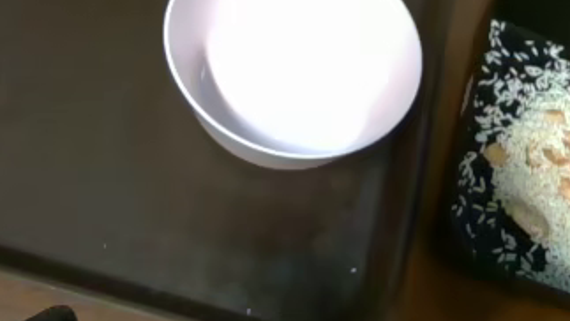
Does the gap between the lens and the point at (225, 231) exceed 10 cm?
Yes.
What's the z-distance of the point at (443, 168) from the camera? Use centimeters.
About 30.5 cm from the camera.
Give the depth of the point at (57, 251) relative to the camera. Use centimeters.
About 26.1 cm.
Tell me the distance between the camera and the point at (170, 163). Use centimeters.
The depth is 28.3 cm.
